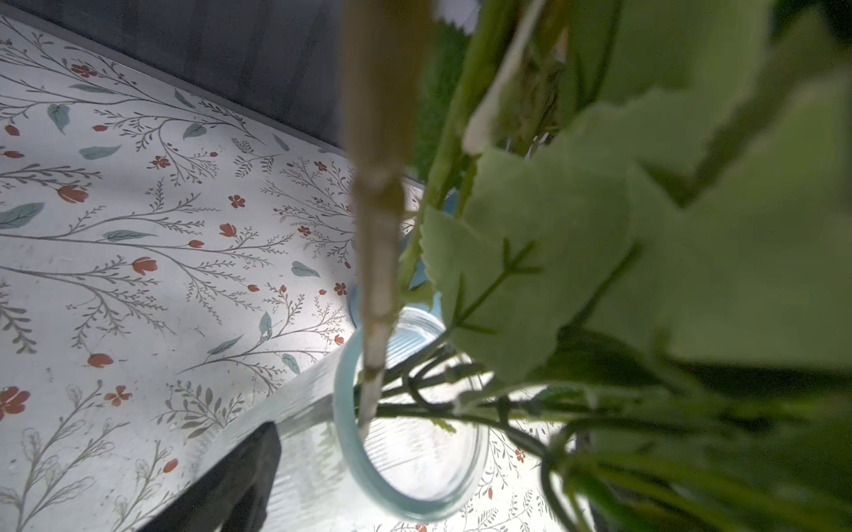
The end-effector-frame vertical offset from the gripper line to the leaf near <96, 152> comes out to 2 in up.
Lining my fingers up with the leaf near <96, 152> takes a sideways move of 11 in to the left.
